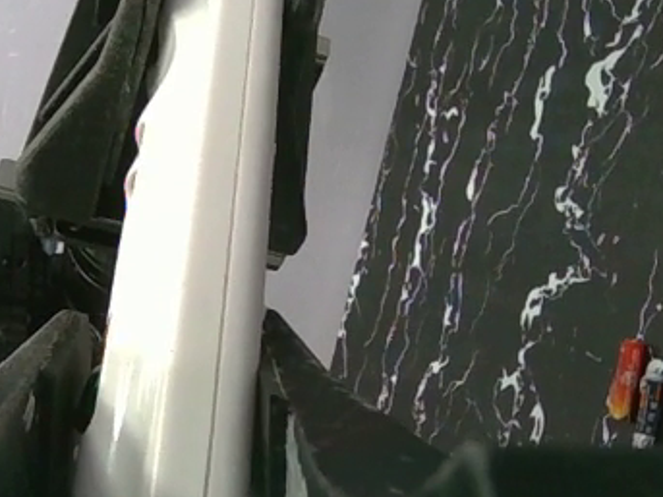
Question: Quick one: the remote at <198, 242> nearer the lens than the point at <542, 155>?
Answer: yes

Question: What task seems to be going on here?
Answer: Handling a long white object

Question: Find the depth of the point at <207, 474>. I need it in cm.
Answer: 9.9 centimetres

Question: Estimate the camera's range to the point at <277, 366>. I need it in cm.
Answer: 11.0 centimetres

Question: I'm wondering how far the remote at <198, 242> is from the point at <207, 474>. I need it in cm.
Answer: 3.2 centimetres

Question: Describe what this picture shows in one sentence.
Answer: Dark gripper fingers surround a long white object, with a black surface patterned in white marble-like veins and two small cylinders at the right edge.

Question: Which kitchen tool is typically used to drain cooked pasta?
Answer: A colander

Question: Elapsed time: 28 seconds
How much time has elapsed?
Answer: 28 seconds have elapsed.

